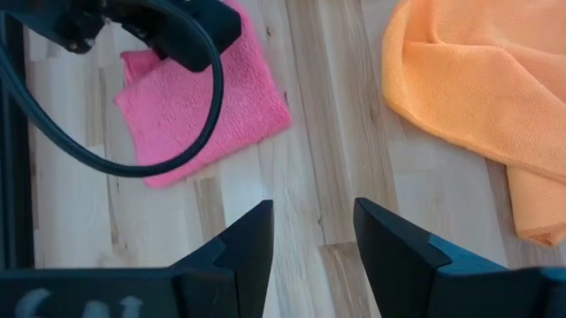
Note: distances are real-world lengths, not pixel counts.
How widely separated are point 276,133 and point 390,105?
115 millimetres

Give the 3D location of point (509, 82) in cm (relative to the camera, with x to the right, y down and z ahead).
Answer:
(20.1, -7.1, 25.4)

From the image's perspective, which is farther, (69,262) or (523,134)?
(69,262)

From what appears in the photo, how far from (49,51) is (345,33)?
349mm

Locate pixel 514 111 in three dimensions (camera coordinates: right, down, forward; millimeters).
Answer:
(205, -45, 254)

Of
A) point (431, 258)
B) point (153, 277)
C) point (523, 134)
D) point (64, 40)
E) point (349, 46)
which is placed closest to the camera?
point (153, 277)

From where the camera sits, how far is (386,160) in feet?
0.93

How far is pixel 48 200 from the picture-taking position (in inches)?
12.75

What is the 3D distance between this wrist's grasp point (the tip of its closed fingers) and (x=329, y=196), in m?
0.18

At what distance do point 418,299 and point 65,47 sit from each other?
24.3cm

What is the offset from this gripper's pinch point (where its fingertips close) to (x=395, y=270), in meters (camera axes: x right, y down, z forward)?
(0.018, 0.009, -0.036)

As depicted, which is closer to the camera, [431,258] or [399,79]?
[431,258]

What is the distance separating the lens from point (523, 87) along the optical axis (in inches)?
9.86

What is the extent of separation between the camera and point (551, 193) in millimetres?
244

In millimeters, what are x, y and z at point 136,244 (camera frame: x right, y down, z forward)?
(-161, 89, 307)

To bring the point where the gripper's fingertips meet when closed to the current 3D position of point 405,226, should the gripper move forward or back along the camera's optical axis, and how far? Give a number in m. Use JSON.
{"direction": "back", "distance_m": 0.030}

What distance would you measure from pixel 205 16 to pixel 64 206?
27.1 cm

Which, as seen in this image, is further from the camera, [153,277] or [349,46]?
[349,46]

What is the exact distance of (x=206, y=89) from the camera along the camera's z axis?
0.30 metres

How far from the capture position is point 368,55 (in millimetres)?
296

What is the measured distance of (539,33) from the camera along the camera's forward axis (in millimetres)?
270

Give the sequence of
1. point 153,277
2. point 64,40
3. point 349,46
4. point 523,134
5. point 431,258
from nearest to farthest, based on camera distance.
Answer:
1. point 153,277
2. point 431,258
3. point 64,40
4. point 523,134
5. point 349,46

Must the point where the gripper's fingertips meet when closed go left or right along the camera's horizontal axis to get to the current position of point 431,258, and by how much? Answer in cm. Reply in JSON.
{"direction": "right", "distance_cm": 2.1}

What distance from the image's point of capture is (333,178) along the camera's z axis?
0.29 meters

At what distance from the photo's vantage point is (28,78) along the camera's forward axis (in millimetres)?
341

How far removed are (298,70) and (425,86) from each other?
0.420 feet

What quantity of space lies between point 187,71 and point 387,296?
29.5 centimetres
